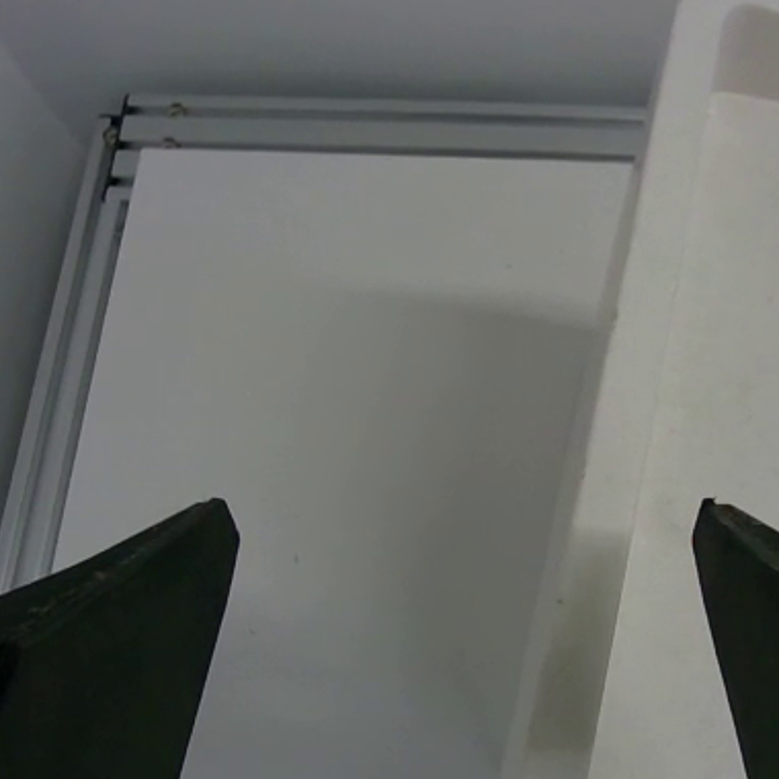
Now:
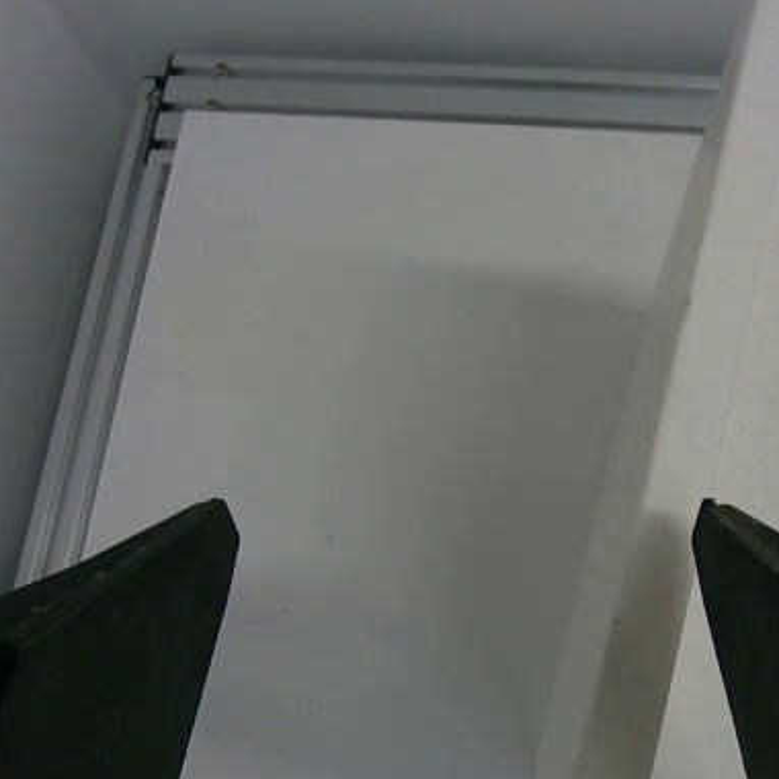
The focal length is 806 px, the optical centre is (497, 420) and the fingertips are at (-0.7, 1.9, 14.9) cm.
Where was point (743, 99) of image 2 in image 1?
[659, 133]
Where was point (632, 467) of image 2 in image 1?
[575, 467]
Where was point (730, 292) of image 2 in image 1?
[651, 306]
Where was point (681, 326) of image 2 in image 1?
[610, 339]
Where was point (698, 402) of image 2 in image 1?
[625, 406]
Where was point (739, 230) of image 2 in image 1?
[657, 251]
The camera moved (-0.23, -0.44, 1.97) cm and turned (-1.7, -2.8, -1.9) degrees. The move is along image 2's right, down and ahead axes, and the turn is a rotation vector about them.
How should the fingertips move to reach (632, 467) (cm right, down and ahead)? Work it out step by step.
Match in image 1: (575, 467)
Lens distortion: small
Without the rotation = (575, 467) rotated by (1.7, 2.8, 1.9) degrees = (614, 446)
Shift in y = 446 − 467 = -21 px
Pixels from centre = 446 − 420 = 26 px
Depth = (focal length × move down − pixels from centre × move ahead) ÷ shift = (806 × (-0.44) − 26 × 1.97) ÷ (-21) = (-354.64 − 51.22) ÷ (-21) = -405.86 ÷ (-21) = 19.3 cm
Right of the camera = (x − centre x) × depth ÷ focal length = (632 − 497) × 19.3 ÷ 806 = 3.2 cm
Down from the camera = (y − centre y) × depth ÷ focal length = (467 − 420) × 19.3 ÷ 806 = 1.1 cm
From the fingertips = (right, down, depth) − fingertips = (3.2, 1.1, 19.3) − (-0.7, 1.9, 14.9) = (3.9, -0.8, 4.4) cm
Between the fingers? no
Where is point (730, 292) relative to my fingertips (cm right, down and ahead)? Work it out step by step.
Match in image 1: (651, 306)
Lens distortion: small
Without the rotation = (651, 306) rotated by (1.7, 2.8, 1.9) degrees = (697, 286)
Shift in x = 697 − 730 = -33 px
Pixels from centre = 697 − 497 = 200 px
Depth = (focal length × move right − pixels from centre × move ahead) ÷ shift = (806 × (-0.23) − 200 × 1.97) ÷ (-33) = (-185.38 − 394) ÷ (-33) = -579.38 ÷ (-33) = 17.6 cm
Right of the camera = (x − centre x) × depth ÷ focal length = (730 − 497) × 17.6 ÷ 806 = 5.1 cm
Down from the camera = (y − centre y) × depth ÷ focal length = (292 − 420) × 17.6 ÷ 806 = -2.8 cm
From the fingertips = (right, down, depth) − fingertips = (5.1, -2.8, 17.6) − (-0.7, 1.9, 14.9) = (5.8, -4.7, 2.7) cm
Between the fingers? no
